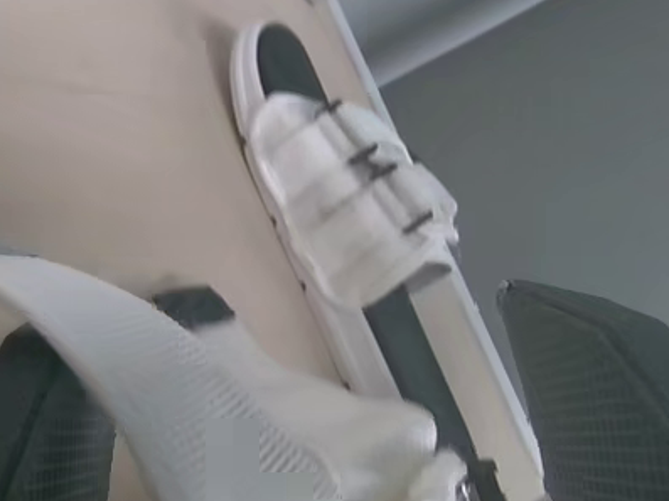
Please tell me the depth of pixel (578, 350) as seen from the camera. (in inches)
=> About 3.2in
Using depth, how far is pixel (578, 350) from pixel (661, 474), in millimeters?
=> About 18mm
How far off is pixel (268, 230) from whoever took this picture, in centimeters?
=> About 33.1cm
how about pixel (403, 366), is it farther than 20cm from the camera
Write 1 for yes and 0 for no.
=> 1
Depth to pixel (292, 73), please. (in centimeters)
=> About 33.8cm
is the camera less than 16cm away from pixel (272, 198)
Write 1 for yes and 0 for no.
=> 0
